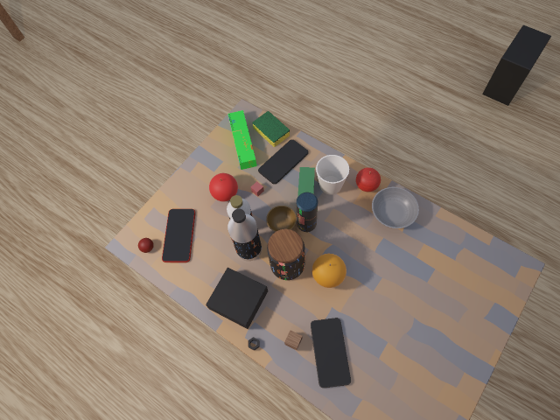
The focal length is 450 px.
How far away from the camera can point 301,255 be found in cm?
103.7

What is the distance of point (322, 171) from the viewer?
4.029 feet

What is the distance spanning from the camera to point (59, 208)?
7.378 feet

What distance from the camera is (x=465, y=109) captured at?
239.4 cm

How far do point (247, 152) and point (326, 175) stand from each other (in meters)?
0.235

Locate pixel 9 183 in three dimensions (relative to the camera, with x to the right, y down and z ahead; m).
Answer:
(-1.416, -0.139, 2.331)

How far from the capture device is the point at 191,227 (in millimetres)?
1207

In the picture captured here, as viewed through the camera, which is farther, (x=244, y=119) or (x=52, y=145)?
(x=52, y=145)

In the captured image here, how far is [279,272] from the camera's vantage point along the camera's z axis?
1.086 m

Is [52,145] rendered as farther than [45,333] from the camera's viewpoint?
Yes

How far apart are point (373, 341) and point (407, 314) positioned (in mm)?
109

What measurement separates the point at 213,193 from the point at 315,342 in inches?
18.32

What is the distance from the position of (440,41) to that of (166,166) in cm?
174.0

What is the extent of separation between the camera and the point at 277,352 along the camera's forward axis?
1.060 meters

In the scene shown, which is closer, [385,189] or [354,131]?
[385,189]

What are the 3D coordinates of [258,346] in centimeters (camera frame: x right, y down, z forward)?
(-5.1, 32.2, 105.5)

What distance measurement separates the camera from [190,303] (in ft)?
3.683
